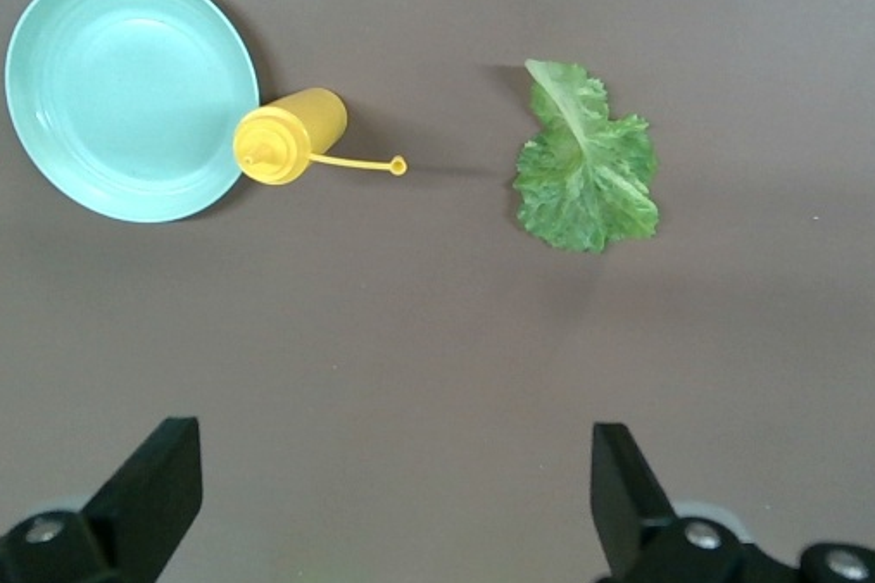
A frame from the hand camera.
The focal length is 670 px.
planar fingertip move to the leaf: Right 12.3 centimeters, up 3.7 centimeters
